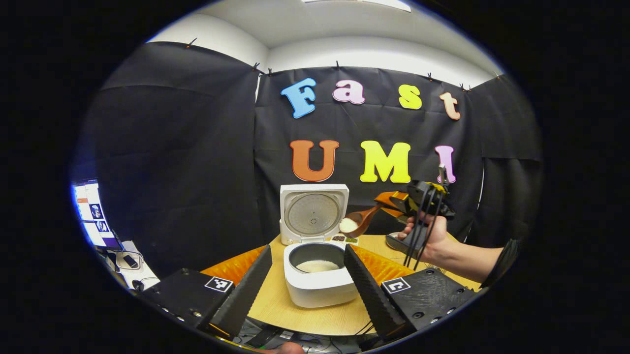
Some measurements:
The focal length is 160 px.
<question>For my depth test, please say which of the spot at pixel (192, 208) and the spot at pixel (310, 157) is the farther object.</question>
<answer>The spot at pixel (310, 157).</answer>
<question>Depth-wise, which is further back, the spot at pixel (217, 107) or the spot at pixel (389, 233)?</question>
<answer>The spot at pixel (389, 233).</answer>
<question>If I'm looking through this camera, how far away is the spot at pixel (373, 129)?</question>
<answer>88.9 cm.</answer>
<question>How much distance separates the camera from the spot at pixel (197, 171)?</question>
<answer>62.6 cm.</answer>
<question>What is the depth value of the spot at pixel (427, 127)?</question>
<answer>77.8 cm.</answer>
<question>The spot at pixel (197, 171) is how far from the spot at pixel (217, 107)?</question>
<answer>41.8 cm.</answer>
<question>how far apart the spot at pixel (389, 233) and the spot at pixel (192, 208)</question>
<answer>116.5 cm.</answer>
